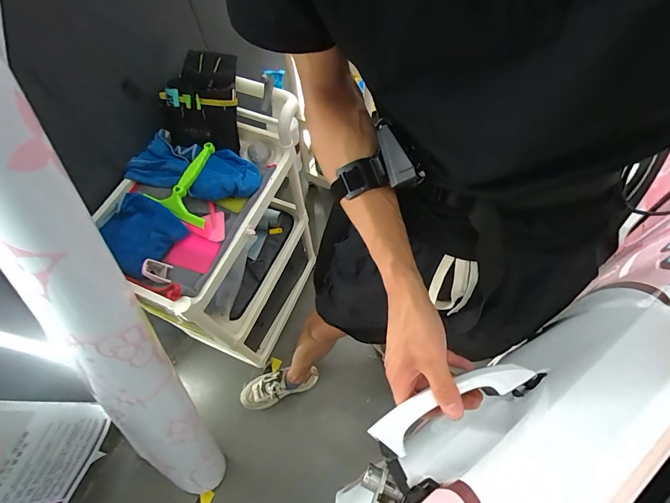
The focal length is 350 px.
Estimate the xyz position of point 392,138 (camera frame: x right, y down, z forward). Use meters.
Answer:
(0.060, -0.119, 0.369)

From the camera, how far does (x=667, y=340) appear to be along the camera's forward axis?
302mm

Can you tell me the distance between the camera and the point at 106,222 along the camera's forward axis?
2.445 ft

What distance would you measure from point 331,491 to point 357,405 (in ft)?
0.944

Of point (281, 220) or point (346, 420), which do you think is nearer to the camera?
point (281, 220)

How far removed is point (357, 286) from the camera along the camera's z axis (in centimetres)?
60.5

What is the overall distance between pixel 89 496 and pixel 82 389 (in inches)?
18.30

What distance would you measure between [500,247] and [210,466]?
1056 millimetres

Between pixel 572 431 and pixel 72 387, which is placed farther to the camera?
pixel 72 387

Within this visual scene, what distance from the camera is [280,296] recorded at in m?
1.293

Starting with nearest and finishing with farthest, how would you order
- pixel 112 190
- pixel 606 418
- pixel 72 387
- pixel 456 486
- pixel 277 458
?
pixel 606 418 → pixel 456 486 → pixel 112 190 → pixel 72 387 → pixel 277 458

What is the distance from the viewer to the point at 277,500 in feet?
3.857

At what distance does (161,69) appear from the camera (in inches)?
34.23

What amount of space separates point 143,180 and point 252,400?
0.783 m

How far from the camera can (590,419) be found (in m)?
0.270

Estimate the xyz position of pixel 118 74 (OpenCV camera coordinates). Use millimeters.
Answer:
(-448, -366, 724)

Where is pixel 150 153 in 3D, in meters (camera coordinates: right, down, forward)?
(-0.455, -0.241, 0.864)

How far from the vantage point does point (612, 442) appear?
9.54 inches

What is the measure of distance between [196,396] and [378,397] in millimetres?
653

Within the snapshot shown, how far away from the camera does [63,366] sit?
2.850 feet

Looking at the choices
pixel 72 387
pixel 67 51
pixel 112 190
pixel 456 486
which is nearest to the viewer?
pixel 456 486

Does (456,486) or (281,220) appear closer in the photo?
(456,486)

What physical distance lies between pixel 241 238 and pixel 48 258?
33.5 centimetres
